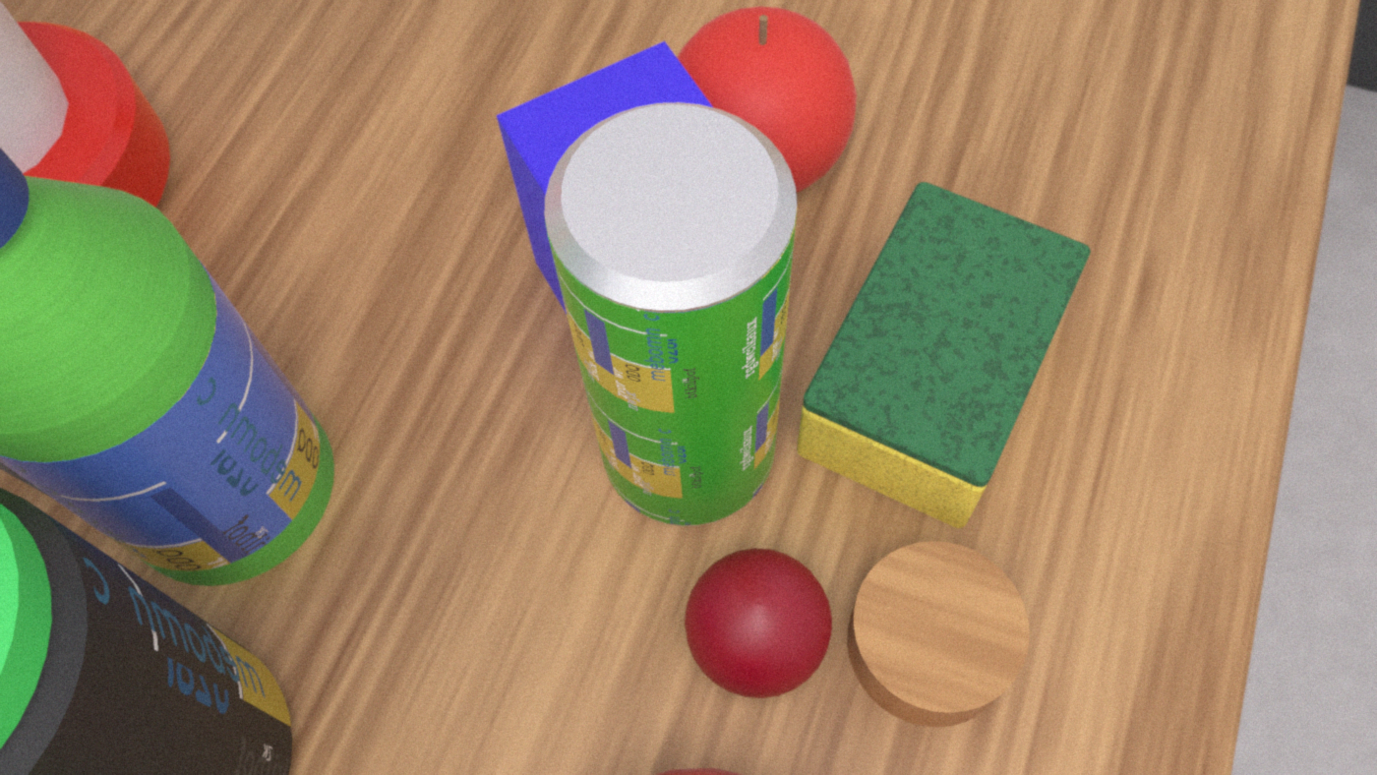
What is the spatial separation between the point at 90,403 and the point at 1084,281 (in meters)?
0.294

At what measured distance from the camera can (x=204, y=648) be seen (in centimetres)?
27.4

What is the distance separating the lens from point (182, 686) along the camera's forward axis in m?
0.254

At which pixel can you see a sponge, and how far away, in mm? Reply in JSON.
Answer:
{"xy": [939, 352], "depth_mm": 329}

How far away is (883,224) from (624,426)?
148 mm

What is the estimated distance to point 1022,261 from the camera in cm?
34.1

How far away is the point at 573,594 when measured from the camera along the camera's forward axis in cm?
34.1

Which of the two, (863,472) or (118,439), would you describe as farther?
(863,472)

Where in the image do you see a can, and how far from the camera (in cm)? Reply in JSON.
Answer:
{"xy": [677, 301], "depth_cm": 23.2}

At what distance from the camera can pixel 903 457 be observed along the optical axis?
323 millimetres

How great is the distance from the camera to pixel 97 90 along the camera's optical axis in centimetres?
38.7

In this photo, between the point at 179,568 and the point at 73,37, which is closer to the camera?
the point at 179,568

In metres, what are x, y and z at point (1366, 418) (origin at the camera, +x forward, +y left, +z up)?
(1.271, -0.741, -0.034)

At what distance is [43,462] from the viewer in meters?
0.261

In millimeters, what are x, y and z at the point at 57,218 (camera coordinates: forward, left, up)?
(240, 130, 35)

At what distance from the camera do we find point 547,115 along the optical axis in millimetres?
323

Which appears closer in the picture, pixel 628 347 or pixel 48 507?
pixel 628 347

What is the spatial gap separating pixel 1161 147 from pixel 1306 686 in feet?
3.082

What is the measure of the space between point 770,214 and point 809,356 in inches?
5.54
